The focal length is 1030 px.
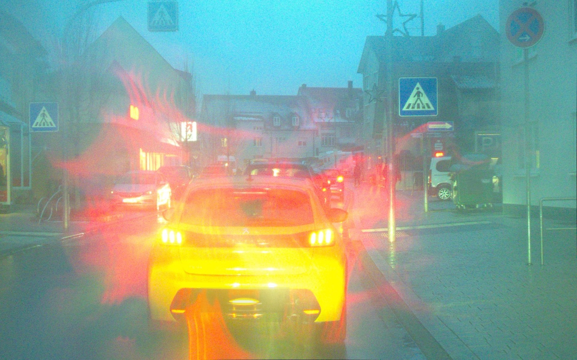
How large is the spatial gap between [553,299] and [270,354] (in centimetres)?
423

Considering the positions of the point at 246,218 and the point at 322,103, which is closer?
the point at 246,218

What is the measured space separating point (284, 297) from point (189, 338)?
2.68 feet

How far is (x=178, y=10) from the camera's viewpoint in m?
26.1

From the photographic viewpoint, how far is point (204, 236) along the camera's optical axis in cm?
822

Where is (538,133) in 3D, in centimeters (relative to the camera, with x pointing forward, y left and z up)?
(2508, -614, 104)

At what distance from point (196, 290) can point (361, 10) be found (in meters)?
12.5

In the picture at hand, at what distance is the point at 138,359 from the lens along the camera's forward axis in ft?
26.5

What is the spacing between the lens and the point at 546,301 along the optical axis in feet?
36.3

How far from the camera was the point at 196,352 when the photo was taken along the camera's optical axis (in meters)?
8.08

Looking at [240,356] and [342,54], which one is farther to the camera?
[342,54]

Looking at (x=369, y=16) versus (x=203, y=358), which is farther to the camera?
(x=369, y=16)

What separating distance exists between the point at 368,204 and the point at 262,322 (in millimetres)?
12009

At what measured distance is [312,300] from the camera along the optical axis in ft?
26.7

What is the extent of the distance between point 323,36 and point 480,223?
651cm

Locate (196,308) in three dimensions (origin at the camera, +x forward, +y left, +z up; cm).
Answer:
(814, 71, -104)

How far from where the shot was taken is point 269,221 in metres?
8.22

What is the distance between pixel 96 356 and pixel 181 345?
699 millimetres

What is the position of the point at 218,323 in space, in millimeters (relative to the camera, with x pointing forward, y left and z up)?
(8120, 537, -1157)

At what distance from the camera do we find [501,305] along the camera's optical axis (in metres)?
11.0

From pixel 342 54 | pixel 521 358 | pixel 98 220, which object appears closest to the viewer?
pixel 521 358

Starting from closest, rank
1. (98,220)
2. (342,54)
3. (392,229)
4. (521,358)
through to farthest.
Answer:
(521,358) < (342,54) < (392,229) < (98,220)

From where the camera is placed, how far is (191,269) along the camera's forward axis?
8222 mm
